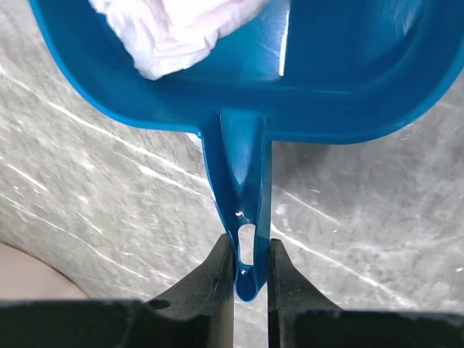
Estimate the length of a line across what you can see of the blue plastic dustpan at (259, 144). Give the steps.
Real size: about 10.1 cm
Edge pixels: (259, 15), (259, 289)
Apparent size = 289 - 15 = 274 px
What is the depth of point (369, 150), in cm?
13.3
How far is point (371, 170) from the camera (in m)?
0.140
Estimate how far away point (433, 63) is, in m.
0.088
